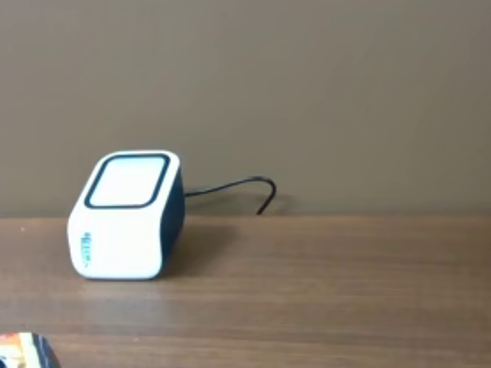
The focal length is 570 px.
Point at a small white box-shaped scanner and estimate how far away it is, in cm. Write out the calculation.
Position in the image: (125, 219)
Edges: (71, 215), (183, 215)
Apparent size = 183 - 71 = 112 px
Physical size ≈ 10.3 cm
Distance from the camera = focal length · physical size / apparent size = 570 · 10.3 / 112 = 52.4 cm
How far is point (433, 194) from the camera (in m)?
0.616
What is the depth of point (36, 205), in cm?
69.4
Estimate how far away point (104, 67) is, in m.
0.610
